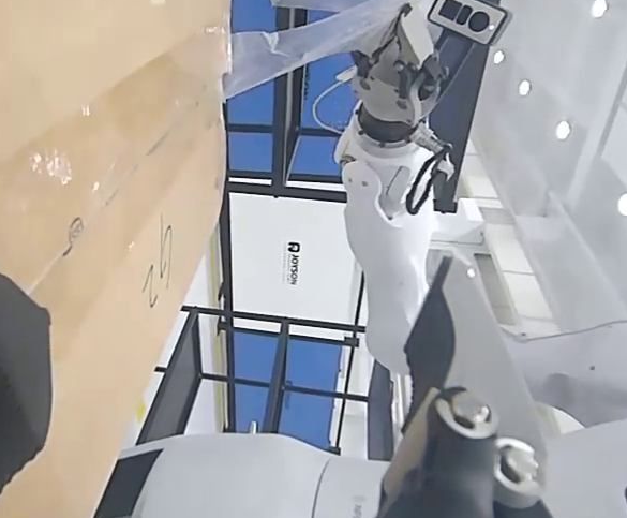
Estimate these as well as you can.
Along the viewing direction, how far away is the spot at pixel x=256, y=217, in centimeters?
354.2
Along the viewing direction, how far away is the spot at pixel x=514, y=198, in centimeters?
540.1
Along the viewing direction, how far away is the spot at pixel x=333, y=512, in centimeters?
50.7
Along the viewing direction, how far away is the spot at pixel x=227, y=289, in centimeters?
382.4
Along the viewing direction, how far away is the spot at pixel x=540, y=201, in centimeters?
529.8
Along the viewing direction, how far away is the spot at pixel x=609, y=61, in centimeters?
496.7
